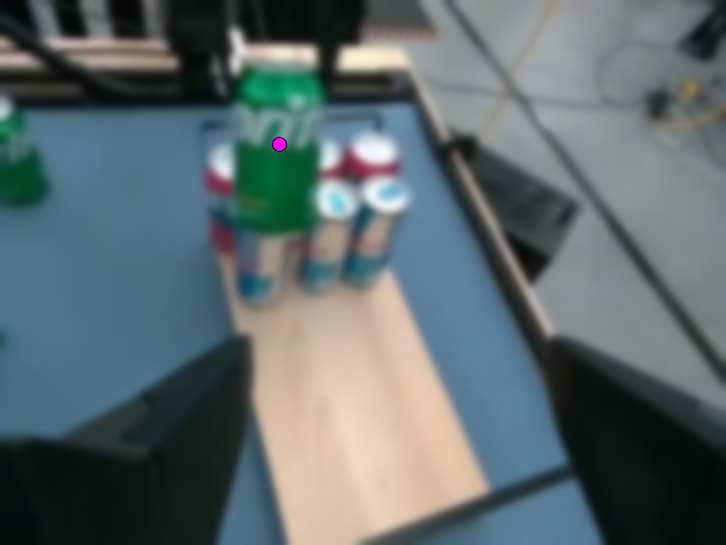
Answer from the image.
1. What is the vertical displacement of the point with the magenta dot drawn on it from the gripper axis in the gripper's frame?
2.0cm up
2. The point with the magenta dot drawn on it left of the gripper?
yep
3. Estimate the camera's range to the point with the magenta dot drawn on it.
34.7cm
